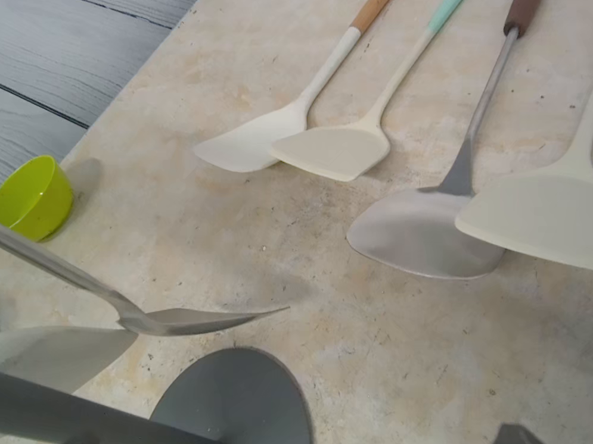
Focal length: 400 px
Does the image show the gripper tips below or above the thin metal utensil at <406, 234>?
The gripper tips appear below the thin metal utensil at <406, 234> in the image.
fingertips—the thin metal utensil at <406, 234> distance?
I estimate 18.7cm.
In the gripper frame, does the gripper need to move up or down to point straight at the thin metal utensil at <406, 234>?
Move down.
